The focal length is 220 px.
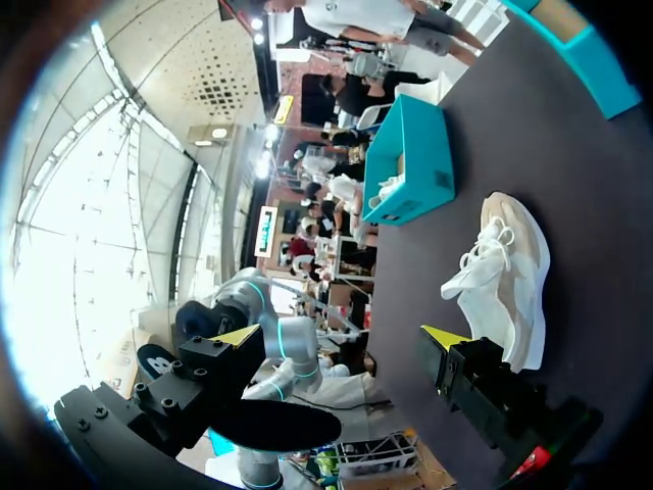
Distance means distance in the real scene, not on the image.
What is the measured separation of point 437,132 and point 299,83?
6455 mm

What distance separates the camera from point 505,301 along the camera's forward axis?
189mm

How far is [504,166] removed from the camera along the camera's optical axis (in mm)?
290

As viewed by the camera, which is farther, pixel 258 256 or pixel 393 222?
pixel 258 256

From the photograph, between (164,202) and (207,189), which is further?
(207,189)

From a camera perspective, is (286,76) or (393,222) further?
(286,76)

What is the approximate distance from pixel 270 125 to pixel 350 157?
2869 mm

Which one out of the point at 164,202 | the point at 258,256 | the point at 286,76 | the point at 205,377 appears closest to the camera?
the point at 205,377

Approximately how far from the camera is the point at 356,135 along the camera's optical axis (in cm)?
414.2

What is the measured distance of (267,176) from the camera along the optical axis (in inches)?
242.31

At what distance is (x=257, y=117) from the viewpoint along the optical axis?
199.50 inches

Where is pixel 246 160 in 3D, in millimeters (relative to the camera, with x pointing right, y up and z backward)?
(-2905, 2765, -5718)

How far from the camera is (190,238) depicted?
5181 millimetres

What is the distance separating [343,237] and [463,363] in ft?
9.227

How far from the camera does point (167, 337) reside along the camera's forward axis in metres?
3.936

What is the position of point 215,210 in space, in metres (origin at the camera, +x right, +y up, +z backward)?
(-3.813, 1.225, -5.664)

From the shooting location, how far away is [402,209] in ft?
1.948

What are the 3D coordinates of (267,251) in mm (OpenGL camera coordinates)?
(-2360, -16, -6639)

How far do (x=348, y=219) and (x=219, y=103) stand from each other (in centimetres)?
544.2

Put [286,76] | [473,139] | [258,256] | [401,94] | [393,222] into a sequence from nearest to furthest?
1. [473,139]
2. [401,94]
3. [393,222]
4. [286,76]
5. [258,256]

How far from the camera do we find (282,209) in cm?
645.9

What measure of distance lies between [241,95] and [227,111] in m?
0.697

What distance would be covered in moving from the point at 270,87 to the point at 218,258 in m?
5.489
